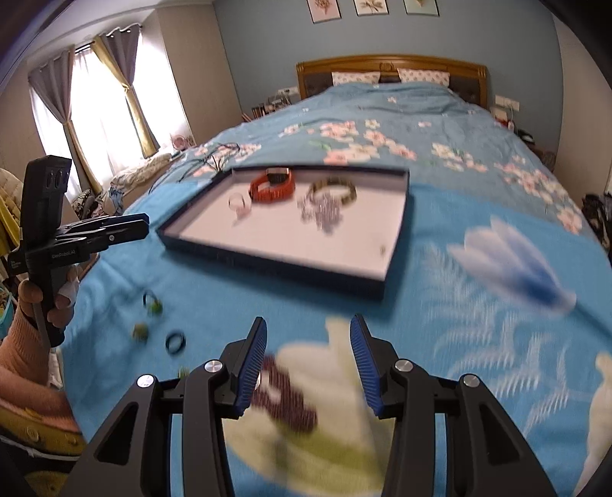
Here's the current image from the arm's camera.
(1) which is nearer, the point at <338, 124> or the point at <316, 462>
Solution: The point at <316, 462>.
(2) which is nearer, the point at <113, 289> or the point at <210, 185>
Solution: The point at <113, 289>.
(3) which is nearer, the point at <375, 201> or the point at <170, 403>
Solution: The point at <170, 403>.
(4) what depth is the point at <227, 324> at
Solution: 18.9 centimetres.
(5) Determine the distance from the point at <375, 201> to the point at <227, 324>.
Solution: 21.7 centimetres.
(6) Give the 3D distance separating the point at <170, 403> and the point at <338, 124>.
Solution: 88.6 centimetres.
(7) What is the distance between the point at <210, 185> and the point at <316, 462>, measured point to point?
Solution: 38.6 centimetres.
